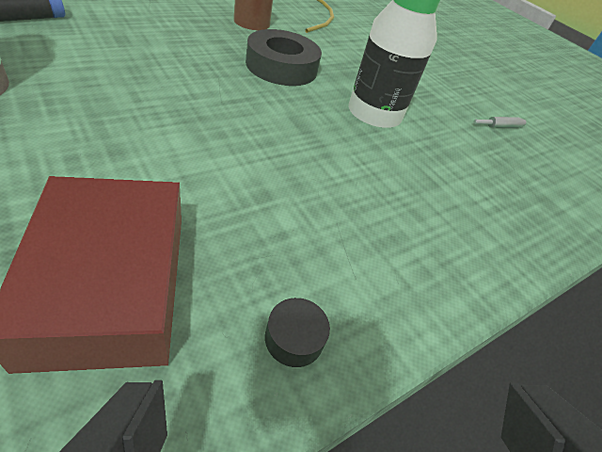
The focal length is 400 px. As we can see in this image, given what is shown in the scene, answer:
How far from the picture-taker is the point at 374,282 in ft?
0.676

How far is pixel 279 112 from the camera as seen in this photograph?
0.299 meters

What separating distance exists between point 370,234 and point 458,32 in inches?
15.78

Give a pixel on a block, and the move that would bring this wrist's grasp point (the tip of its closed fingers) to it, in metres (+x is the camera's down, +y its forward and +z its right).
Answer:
(93, 278), offset (-0.030, 0.040, -0.086)

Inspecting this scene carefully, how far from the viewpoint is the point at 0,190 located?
20.2 cm

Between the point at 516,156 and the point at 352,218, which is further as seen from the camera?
the point at 516,156

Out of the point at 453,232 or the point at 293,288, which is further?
the point at 453,232

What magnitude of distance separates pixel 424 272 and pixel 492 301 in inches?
1.51

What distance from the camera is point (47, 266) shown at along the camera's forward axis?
14.6 cm

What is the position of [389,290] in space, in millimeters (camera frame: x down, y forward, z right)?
(33, 205, 46)

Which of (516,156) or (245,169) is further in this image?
(516,156)

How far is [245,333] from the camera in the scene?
17.4 cm

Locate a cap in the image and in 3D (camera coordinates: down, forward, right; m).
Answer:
(296, 331), at (0.044, 0.165, -0.002)

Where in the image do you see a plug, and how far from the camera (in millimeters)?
(502, 122), 340 millimeters

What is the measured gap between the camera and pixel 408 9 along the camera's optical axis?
0.257 m

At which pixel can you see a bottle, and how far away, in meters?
(394, 61), 0.274 meters

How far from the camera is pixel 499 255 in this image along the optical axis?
9.35 inches

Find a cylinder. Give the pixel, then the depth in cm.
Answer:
(253,13), 37.8 cm

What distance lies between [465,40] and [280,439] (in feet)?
1.647

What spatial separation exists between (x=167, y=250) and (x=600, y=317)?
5.298ft

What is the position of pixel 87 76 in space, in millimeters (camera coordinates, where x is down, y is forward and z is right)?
(-107, 284, -153)

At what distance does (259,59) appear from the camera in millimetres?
319
